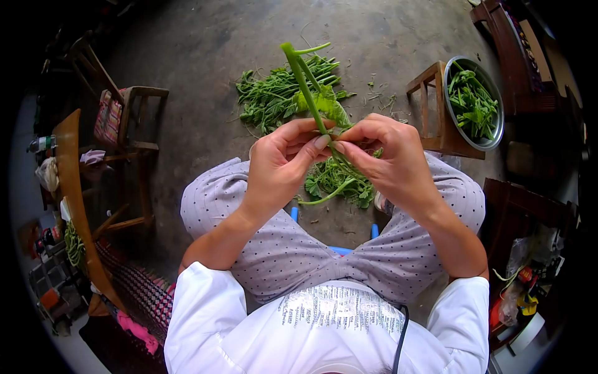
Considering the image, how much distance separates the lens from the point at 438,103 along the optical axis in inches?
15.68

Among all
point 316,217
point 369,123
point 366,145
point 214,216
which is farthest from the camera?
point 316,217

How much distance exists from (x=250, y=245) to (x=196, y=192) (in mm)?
144

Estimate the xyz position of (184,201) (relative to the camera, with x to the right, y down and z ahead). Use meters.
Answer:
(-0.217, 0.026, 0.308)

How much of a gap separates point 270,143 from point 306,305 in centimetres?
22.9

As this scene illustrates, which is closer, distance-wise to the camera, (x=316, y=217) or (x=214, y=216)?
(x=214, y=216)

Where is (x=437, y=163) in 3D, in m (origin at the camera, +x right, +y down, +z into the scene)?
(0.331, -0.057, 0.379)

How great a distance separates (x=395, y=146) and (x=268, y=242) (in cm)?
31.6

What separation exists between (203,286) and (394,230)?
0.39m

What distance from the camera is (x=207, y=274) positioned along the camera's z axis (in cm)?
24.6

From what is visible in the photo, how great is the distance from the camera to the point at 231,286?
274mm

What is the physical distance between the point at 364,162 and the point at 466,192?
0.22 meters

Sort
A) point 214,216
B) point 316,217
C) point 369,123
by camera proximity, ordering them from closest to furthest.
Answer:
point 369,123
point 214,216
point 316,217

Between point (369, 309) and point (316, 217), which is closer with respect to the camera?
point (369, 309)

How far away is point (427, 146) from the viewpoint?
1.626ft

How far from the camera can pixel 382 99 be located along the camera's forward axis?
2.135 ft

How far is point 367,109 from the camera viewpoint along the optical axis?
2.188ft

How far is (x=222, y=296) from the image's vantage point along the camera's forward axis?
23.7 cm

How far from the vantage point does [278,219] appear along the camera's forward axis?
0.45 meters

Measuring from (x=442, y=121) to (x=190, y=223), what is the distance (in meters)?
0.64

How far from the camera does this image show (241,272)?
35.1 centimetres

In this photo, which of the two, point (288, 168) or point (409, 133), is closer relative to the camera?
point (409, 133)

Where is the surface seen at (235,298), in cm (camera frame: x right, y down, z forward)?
(-10.0, 16.9, 24.6)
